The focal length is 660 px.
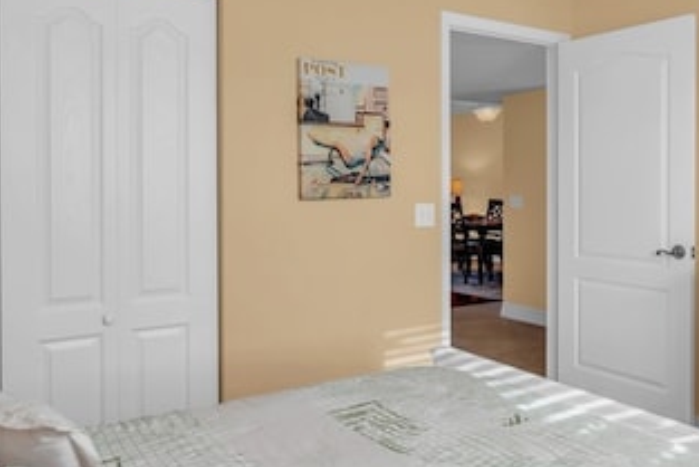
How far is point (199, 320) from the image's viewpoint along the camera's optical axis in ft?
9.46

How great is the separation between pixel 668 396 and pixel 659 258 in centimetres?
69

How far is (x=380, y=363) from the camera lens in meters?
3.33

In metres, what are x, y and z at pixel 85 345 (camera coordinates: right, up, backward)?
(-1.00, -0.42, -2.68)

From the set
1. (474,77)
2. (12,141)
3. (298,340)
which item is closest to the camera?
(12,141)

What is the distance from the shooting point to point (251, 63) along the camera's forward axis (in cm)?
291

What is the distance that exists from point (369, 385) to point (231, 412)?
43 cm

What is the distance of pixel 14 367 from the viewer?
256 cm

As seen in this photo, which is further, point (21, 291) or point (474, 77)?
point (474, 77)

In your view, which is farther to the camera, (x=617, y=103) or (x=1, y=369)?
(x=617, y=103)

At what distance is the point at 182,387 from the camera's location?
2.85 meters

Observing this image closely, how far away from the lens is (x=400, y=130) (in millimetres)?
3332

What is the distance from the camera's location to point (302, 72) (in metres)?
3.02

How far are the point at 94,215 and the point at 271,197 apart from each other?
721 mm

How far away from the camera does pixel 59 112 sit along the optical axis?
2576 mm

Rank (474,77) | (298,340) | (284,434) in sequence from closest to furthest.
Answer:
1. (284,434)
2. (298,340)
3. (474,77)

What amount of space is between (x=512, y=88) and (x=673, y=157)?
3.87m

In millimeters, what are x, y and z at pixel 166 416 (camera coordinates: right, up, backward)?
(-483, -487, -1866)

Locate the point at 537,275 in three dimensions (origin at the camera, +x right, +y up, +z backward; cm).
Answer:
(183, -40, -633)

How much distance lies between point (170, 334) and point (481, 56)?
388 centimetres

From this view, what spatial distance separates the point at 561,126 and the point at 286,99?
5.58ft

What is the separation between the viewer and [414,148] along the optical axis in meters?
3.38

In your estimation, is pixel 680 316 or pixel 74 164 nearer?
pixel 74 164
